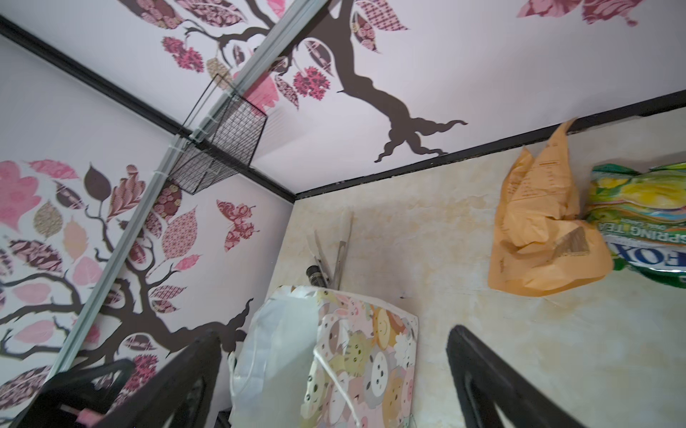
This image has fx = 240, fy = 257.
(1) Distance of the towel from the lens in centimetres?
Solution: Not in this picture
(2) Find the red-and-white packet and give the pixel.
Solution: Red-and-white packet not found
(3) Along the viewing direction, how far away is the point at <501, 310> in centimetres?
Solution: 38.0
